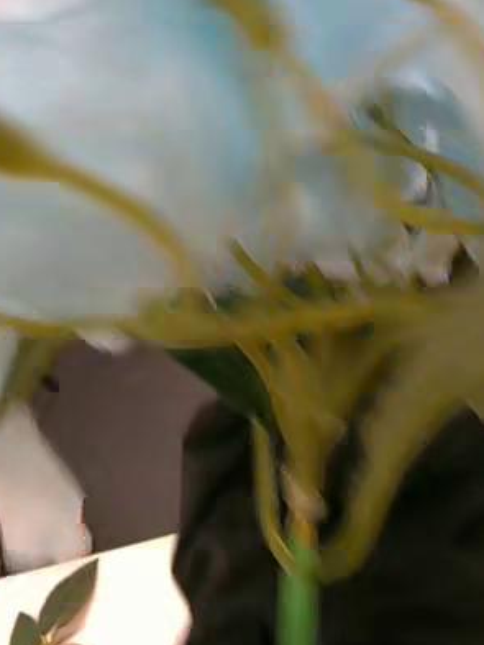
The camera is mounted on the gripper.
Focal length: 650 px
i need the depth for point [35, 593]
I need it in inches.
Looks like 23.4 inches.
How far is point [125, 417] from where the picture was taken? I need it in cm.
I'd say 189.5 centimetres.
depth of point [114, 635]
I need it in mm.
About 515 millimetres from the camera.
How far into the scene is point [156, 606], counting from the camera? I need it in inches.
That's 20.1 inches.
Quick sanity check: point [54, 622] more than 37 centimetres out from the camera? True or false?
True.
